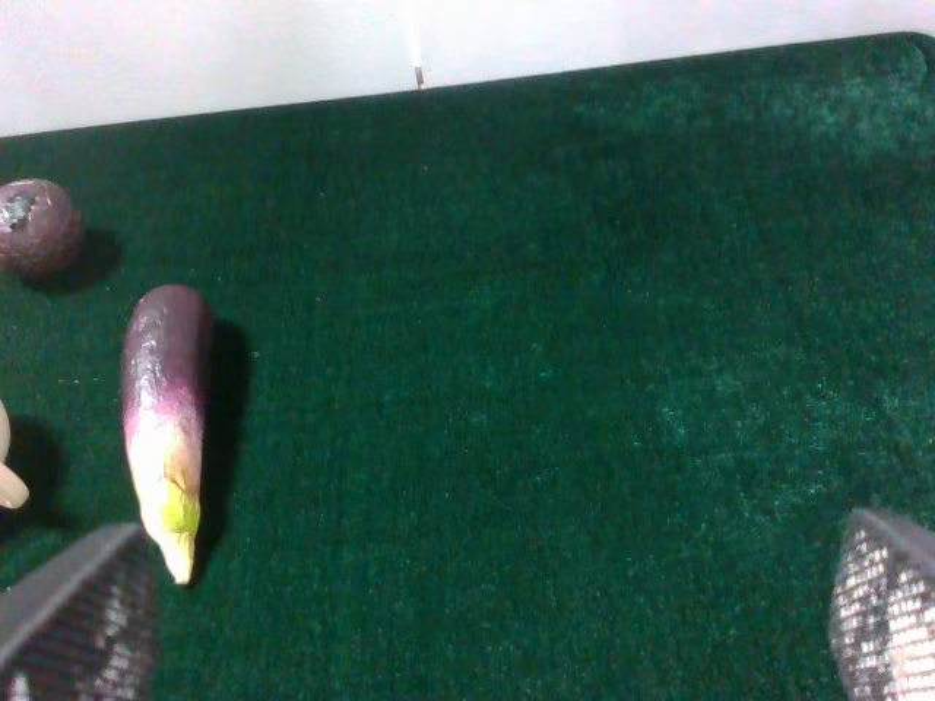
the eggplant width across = 0.039 metres
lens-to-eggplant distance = 0.442 metres
